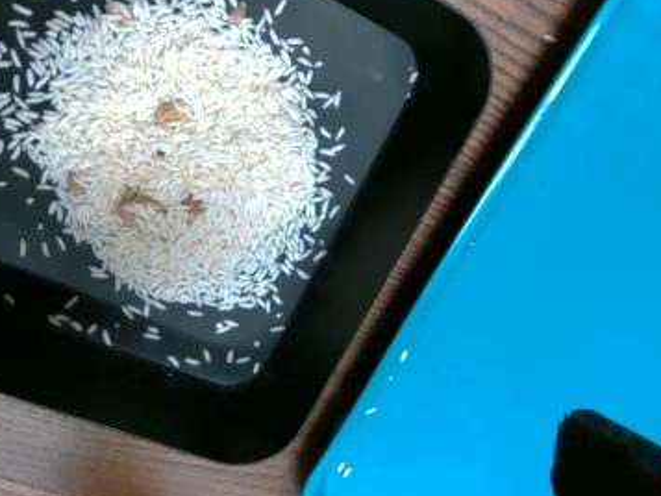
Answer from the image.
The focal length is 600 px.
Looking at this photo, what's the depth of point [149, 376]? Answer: approx. 9.8 inches
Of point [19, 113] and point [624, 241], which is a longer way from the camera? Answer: point [624, 241]
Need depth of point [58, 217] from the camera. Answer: approx. 8.7 inches
